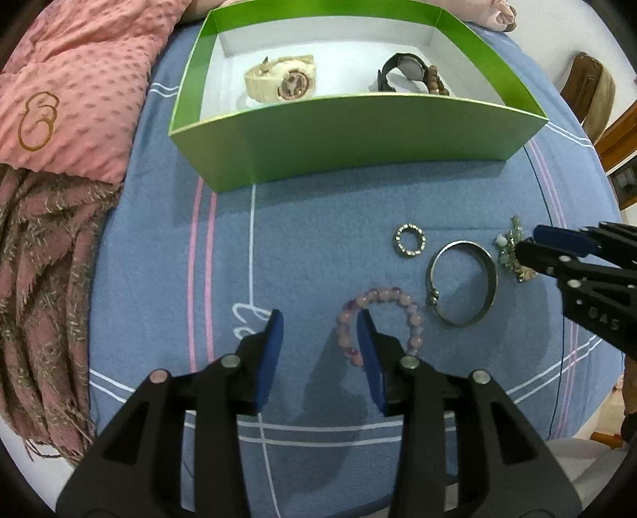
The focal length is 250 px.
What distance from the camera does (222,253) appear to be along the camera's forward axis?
0.159 m

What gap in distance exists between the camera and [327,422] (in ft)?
0.441

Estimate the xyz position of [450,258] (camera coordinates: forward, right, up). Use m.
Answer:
(0.159, 0.095, -0.003)

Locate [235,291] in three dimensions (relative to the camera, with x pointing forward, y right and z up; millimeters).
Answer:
(153, -54, -25)

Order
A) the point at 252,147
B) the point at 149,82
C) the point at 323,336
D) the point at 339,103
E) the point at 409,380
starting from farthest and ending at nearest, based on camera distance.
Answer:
the point at 149,82 > the point at 323,336 > the point at 252,147 > the point at 339,103 > the point at 409,380

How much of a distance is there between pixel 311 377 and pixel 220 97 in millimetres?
252

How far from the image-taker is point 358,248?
0.160m

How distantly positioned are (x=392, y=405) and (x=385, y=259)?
0.354 feet

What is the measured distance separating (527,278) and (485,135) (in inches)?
4.71

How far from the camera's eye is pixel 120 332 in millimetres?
144

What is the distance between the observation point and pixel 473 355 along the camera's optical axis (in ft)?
0.469

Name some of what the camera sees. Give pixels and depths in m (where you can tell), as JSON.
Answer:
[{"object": "wooden chair", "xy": [589, 92]}, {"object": "small ring", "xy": [410, 241]}, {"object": "pink dotted blanket", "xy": [79, 80]}, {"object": "brown bead bracelet", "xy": [436, 84]}, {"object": "brown fringed throw", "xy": [39, 279]}, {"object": "cream watch", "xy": [280, 78], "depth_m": 0.150}]

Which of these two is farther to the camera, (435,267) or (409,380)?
(435,267)

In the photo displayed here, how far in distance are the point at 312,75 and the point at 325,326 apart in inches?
7.47

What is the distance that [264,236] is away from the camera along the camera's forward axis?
162 mm

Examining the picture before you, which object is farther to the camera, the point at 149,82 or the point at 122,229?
the point at 149,82

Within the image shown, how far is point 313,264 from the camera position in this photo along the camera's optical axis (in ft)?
0.518

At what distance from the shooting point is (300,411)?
136 millimetres
